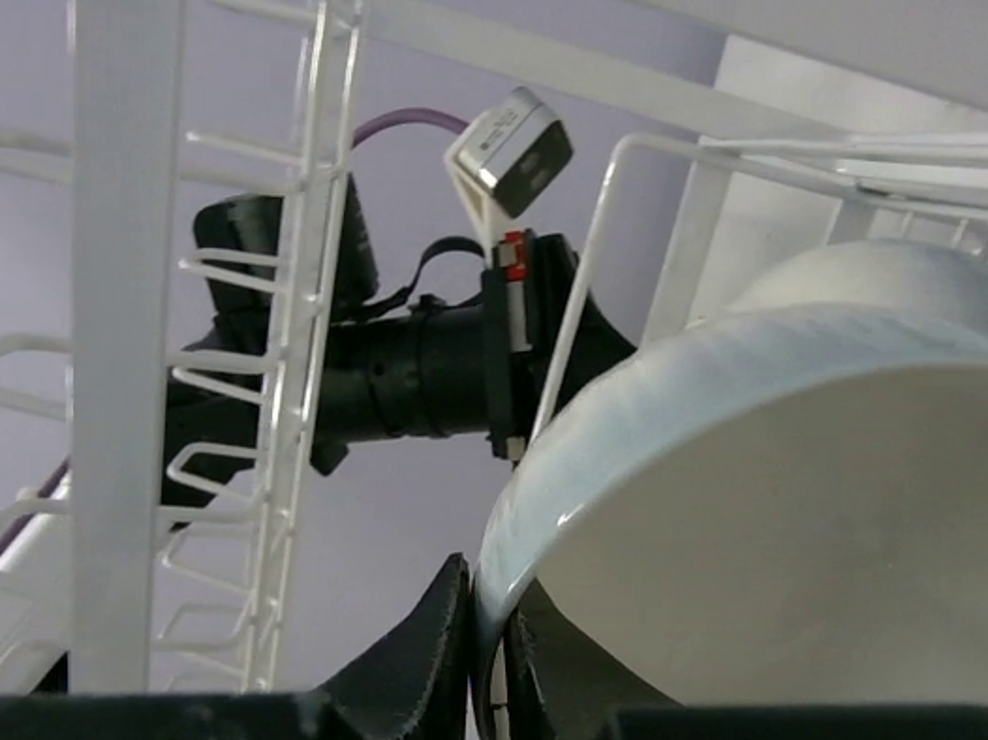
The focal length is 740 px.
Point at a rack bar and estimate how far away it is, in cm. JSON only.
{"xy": [128, 38], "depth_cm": 9.0}
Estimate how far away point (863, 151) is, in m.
0.227
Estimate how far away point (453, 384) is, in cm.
31.5
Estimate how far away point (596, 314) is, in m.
0.306
